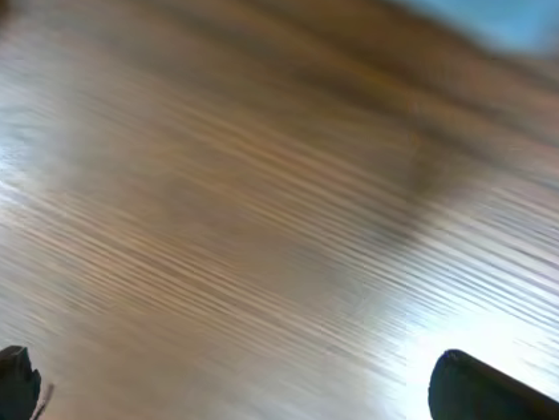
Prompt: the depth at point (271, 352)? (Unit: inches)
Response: 5.5in

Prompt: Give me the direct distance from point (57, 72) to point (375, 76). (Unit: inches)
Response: 3.3in

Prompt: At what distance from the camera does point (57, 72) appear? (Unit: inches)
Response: 4.5in

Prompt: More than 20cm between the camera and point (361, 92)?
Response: no

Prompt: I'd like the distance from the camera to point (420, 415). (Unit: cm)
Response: 14.0cm

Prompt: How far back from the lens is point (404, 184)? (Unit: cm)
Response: 11.2cm

